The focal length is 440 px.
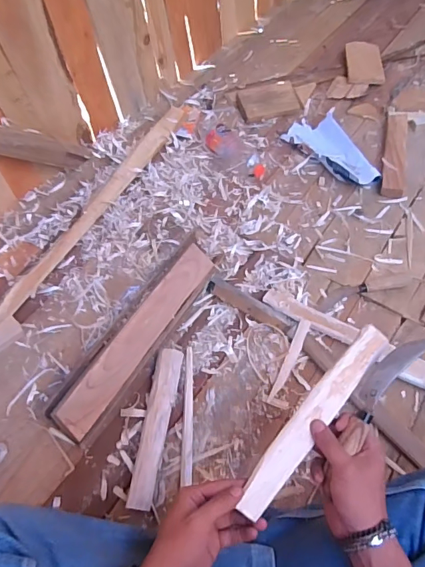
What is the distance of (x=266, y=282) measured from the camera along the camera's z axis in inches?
33.58

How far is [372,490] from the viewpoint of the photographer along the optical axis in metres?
0.43

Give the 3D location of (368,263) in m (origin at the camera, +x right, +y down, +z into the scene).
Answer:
(0.314, -0.039, 0.870)

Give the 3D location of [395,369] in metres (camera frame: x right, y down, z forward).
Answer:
(0.206, 0.097, 0.486)

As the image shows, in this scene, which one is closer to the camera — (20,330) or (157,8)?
(20,330)

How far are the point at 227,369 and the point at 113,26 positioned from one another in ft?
2.55

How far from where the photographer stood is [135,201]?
38.68 inches

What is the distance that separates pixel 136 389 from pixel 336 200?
1.953 feet

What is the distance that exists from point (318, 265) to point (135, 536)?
0.58 meters

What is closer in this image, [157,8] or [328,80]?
[157,8]

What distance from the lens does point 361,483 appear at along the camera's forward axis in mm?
435

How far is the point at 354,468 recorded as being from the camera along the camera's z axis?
1.458ft

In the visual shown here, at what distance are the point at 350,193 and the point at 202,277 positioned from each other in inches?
16.35

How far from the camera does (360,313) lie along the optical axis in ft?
2.69

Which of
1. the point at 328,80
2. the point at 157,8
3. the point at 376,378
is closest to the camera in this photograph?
the point at 376,378

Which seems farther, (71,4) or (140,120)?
(140,120)

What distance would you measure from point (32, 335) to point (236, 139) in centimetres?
65.5

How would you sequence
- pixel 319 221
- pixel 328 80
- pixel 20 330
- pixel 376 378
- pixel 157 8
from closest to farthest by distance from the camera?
pixel 376 378 < pixel 20 330 < pixel 319 221 < pixel 157 8 < pixel 328 80

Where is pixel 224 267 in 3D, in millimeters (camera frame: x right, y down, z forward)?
(25, -31, 880)

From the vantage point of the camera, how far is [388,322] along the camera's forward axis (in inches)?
31.64

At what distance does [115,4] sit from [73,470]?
926 mm

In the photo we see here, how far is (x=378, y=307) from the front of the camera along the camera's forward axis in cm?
81.7

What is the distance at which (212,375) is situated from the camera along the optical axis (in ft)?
2.47
